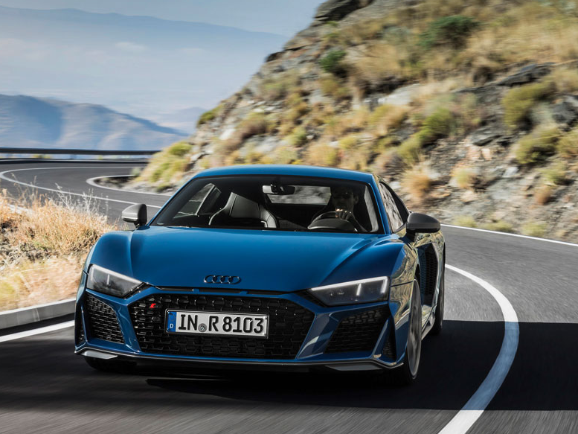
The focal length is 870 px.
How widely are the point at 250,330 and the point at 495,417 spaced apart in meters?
1.41

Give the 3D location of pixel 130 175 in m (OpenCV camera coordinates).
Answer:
(-6.41, -1.68, 36.05)

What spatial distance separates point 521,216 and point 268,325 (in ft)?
48.7

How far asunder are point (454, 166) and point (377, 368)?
17.6 metres

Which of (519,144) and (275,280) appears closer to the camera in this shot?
(275,280)

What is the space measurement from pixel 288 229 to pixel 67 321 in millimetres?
2794

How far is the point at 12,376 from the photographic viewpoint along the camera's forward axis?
5.50 meters

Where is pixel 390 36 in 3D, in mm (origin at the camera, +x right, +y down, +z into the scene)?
(3910, -6954, 33588)

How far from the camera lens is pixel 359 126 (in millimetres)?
27598

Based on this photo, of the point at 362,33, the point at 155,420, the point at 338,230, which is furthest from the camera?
the point at 362,33

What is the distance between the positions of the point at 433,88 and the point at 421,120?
266cm

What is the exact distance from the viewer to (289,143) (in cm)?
2900

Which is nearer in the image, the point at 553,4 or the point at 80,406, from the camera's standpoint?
the point at 80,406

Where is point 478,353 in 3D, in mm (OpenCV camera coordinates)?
(1403, 1012, 6347)

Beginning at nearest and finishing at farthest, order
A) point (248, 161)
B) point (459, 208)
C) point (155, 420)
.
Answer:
point (155, 420), point (459, 208), point (248, 161)

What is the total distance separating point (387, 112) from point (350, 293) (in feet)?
73.3

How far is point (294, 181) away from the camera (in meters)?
6.31

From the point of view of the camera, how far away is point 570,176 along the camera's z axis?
18.8 meters

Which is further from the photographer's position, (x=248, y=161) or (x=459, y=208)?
(x=248, y=161)

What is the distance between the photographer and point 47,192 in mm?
24434

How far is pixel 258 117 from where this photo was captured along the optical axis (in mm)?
32170

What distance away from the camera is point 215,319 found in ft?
15.0

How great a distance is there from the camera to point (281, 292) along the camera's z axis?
15.0 feet
